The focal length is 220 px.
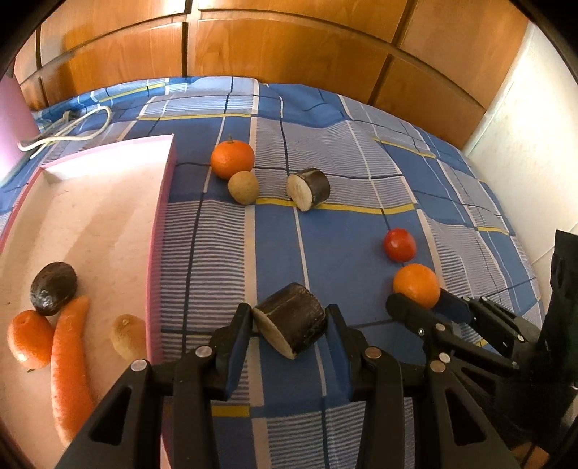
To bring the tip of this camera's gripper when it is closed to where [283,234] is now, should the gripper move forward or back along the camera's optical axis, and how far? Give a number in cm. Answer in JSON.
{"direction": "forward", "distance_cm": 3.7}

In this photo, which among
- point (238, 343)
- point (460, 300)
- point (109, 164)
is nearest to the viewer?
point (238, 343)

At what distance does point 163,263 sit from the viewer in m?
0.133

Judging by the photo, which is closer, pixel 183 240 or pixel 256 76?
pixel 183 240

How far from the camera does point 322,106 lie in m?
0.278

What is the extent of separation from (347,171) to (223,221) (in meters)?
0.150

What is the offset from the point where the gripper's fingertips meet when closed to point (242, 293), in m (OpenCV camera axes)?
(-0.027, -0.008, 0.005)

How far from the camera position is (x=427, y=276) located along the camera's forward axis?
138mm

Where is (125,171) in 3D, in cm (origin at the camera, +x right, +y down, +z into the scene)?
(-15.8, -7.8, 16.5)

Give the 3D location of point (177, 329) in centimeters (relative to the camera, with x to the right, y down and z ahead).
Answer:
(-6.4, 4.6, 11.4)

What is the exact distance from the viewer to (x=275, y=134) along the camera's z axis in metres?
0.241

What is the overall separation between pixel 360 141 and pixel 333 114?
0.218 ft

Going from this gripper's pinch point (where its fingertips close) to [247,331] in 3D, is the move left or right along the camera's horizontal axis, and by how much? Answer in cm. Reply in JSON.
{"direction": "left", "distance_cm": 1.8}

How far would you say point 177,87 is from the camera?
0.936 feet

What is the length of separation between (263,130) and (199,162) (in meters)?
0.097

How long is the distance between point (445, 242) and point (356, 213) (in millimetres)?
105

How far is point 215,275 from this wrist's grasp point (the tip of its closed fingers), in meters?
0.050

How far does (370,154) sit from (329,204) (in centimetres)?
10.3

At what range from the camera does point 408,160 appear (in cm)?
28.7

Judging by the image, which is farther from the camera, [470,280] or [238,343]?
[470,280]

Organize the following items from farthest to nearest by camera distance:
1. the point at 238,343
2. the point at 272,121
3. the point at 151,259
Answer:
the point at 272,121, the point at 151,259, the point at 238,343

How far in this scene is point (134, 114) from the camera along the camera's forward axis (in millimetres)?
221

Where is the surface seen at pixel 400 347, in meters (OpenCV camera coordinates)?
(0.081, 0.069, 0.133)

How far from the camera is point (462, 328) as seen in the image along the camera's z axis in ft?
0.479

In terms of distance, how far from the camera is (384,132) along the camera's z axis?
31.0 centimetres

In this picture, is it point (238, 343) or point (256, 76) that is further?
point (256, 76)

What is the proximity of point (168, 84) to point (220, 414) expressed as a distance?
1.552 ft
